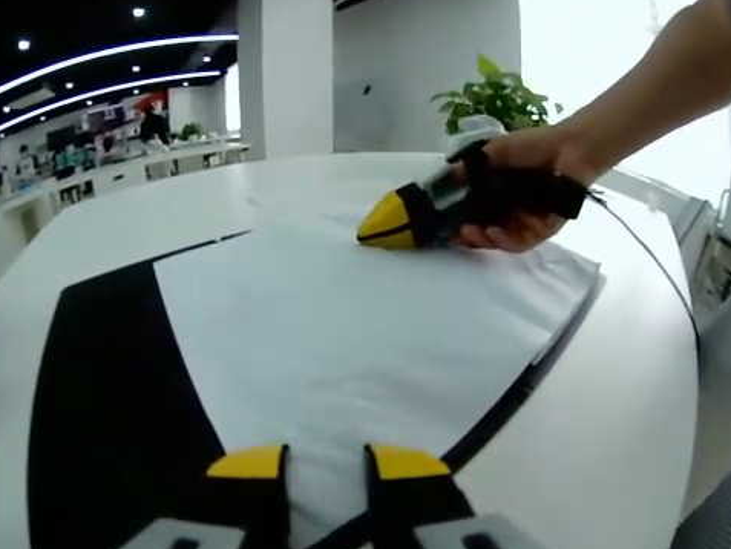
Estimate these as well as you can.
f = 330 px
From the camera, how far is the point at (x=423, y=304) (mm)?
212 mm.

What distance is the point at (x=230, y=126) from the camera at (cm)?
569.3 cm.

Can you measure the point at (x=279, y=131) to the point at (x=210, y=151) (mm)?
694 mm.

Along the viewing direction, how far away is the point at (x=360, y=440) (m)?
0.121 m.

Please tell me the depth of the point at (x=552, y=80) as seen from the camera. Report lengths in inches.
73.8 in.

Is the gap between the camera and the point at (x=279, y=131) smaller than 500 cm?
Yes.

